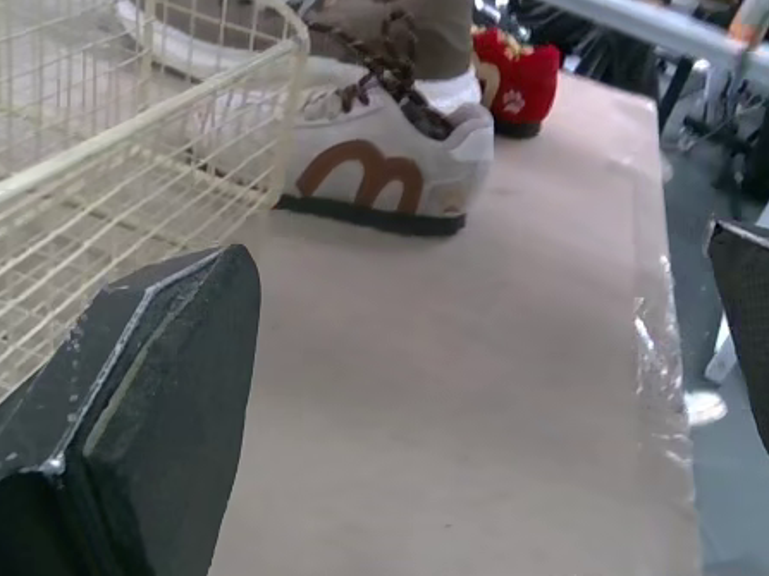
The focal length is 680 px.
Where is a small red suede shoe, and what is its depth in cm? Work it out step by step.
Location: (516, 74)
Edges: (516, 42), (516, 136)
Apparent span = 136 − 42 = 94 px
True span ≈ 7.2 cm
Distance from the camera = focal length × true span ÷ apparent span = 680 × 7.2 ÷ 94 = 52.1 cm
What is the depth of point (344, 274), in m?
0.330
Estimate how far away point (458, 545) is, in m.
0.219
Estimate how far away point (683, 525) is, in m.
0.247
